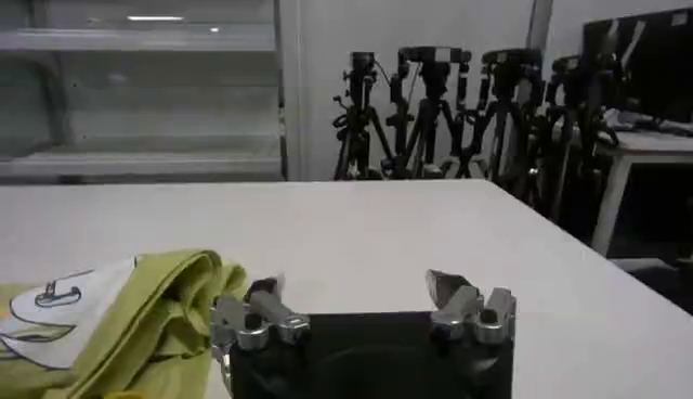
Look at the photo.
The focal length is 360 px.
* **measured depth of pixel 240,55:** 1.39 m
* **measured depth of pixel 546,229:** 0.53 m
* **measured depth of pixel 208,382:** 0.27 m
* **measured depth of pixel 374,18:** 1.55 m
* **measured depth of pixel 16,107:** 1.23 m
